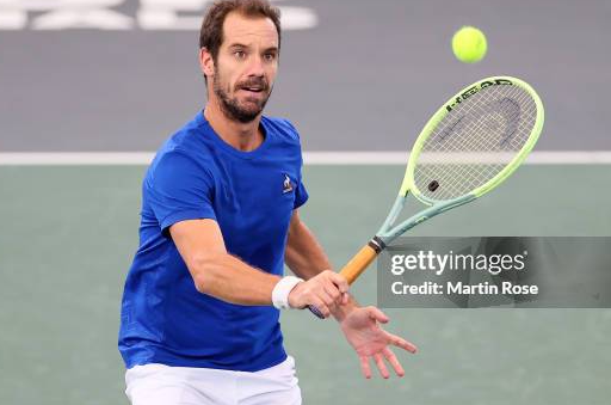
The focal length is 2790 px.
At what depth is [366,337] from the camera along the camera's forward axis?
8431 mm

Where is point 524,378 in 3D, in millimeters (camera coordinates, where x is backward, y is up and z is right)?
(-11861, -744, 929)

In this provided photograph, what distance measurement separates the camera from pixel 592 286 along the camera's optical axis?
1238 cm

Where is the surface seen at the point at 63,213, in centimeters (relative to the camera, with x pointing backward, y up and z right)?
(-1328, -5, -115)

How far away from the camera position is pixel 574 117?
1513 centimetres

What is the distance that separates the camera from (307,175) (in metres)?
13.8

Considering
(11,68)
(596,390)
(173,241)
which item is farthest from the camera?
(11,68)

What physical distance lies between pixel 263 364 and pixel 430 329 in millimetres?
3794

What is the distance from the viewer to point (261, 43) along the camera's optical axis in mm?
7909

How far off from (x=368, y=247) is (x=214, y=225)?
44cm

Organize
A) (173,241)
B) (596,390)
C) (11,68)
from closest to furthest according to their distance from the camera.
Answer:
(173,241) < (596,390) < (11,68)

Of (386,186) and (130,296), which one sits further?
(386,186)

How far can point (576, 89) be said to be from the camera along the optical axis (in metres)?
15.6

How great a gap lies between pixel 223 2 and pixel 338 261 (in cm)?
476

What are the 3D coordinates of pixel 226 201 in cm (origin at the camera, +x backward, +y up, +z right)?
(-800, 0, -23)

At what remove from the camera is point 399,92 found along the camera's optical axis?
15.6 meters

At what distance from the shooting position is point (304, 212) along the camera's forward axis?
13235mm

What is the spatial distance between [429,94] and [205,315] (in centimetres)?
731

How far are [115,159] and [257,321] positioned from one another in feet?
19.5

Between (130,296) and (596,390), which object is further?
(596,390)

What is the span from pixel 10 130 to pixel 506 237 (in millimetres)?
3335

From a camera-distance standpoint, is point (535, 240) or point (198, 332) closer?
point (198, 332)

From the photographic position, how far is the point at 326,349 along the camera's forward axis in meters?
12.1
